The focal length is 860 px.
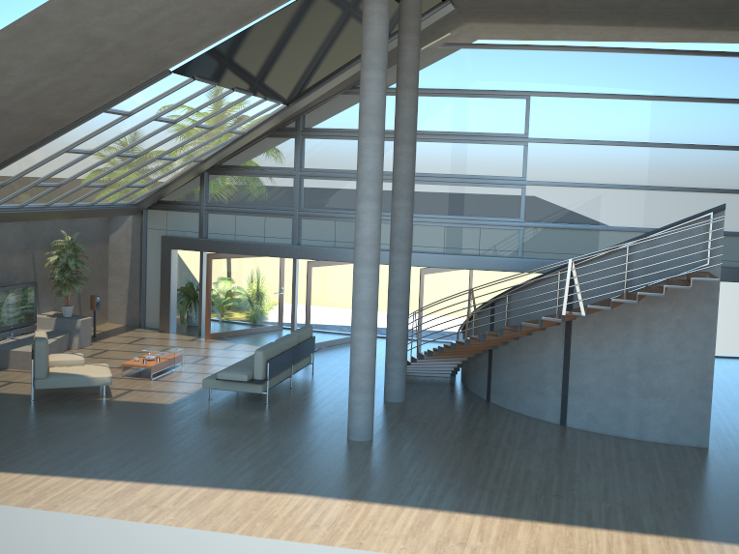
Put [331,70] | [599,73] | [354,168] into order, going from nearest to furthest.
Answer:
[331,70], [599,73], [354,168]

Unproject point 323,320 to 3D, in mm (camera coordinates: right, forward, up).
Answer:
(-1015, 19230, -965)

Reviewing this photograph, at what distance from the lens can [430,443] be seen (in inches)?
492

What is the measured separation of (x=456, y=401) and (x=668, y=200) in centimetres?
664

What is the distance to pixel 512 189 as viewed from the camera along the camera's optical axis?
17.9 m

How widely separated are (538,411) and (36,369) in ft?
26.4

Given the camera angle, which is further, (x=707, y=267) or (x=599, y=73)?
(x=599, y=73)

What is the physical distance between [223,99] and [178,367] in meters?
5.26

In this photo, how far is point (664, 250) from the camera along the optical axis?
12.5 meters

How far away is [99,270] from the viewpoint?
828 inches

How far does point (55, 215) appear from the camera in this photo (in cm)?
1742

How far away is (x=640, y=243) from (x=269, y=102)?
8.21m

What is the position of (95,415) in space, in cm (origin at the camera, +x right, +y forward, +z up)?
(-419, 1348, -211)

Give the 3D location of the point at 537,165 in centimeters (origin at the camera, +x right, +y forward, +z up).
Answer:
(352, 1779, 234)

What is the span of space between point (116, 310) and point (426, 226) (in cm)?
825

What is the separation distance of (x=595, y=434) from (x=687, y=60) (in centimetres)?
862

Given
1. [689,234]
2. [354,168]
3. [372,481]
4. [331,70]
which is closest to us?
[372,481]

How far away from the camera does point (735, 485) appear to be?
433 inches

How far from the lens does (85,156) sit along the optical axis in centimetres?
1477

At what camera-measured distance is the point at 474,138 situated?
705 inches

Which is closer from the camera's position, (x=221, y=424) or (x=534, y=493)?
(x=534, y=493)

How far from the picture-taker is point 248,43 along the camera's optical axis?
12.9 meters

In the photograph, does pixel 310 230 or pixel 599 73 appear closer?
pixel 599 73
